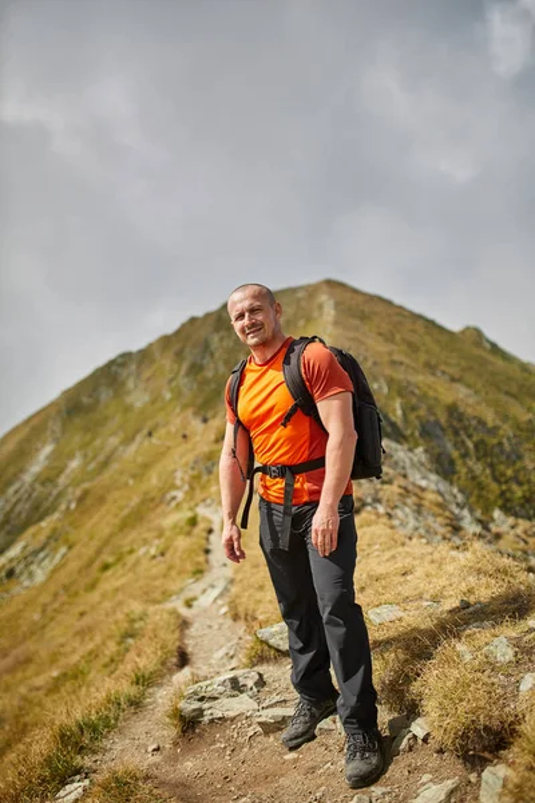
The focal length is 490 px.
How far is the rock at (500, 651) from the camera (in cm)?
494.9
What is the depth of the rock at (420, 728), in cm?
446.5
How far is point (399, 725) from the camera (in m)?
4.848
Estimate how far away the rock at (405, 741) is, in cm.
449.2
